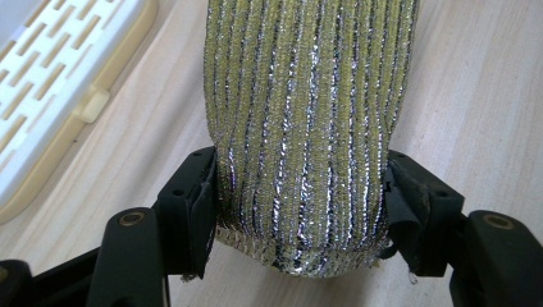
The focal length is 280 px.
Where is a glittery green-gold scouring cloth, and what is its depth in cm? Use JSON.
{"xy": [307, 56], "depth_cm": 7.1}
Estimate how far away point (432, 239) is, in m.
0.07
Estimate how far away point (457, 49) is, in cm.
13.9
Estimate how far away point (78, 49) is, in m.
0.15
